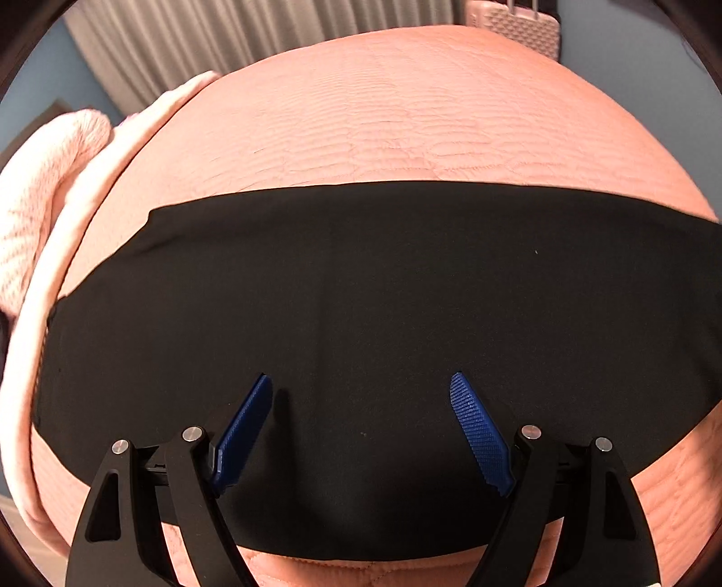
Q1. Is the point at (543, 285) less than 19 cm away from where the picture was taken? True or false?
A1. true

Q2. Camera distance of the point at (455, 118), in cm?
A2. 22.2 cm

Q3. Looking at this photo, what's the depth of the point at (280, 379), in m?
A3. 0.124 m

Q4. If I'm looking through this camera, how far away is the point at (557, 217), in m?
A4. 0.137 m

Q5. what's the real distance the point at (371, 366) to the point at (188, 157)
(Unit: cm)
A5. 40.0 cm

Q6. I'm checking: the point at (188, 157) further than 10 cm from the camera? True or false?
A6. true

